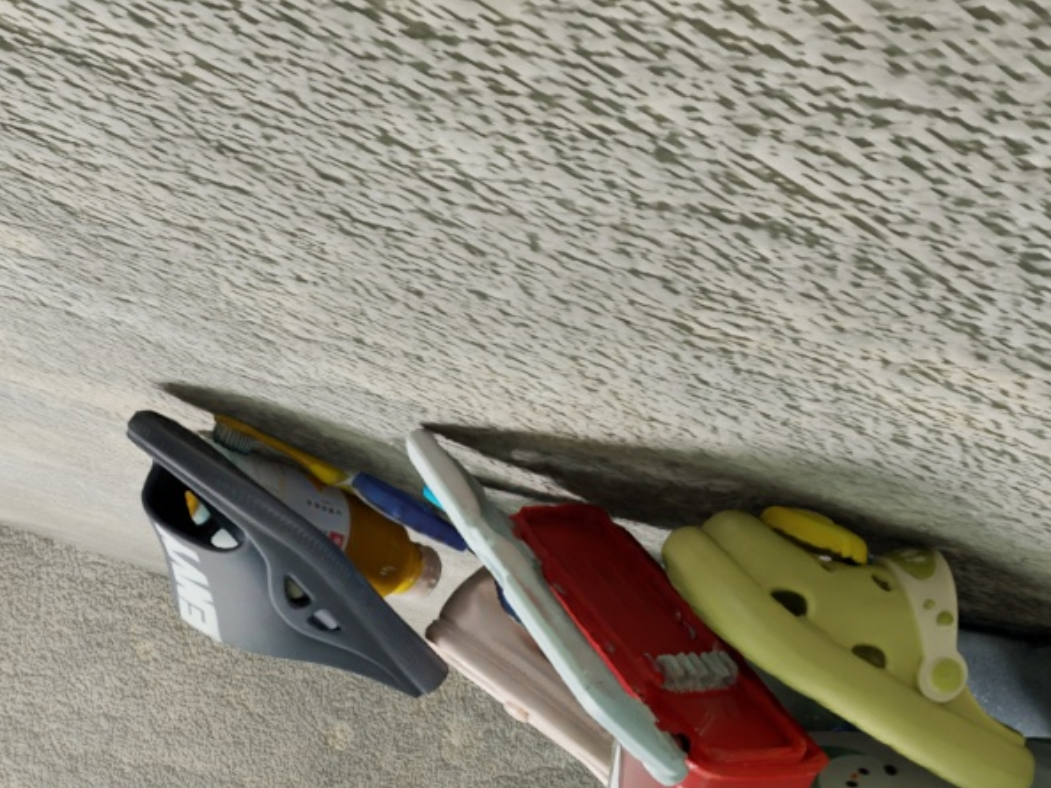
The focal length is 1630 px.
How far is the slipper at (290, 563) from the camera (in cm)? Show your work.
Opposite edges: (130, 419), (446, 676)
Actual size across the view ≈ 22.4 cm
Size in pixels = √((446 − 130)² + (676 − 419)²) = 407 px
Distance from the camera = focal length × actual size / size in pixels = 1630 × 22.4 / 407 = 89.7 cm
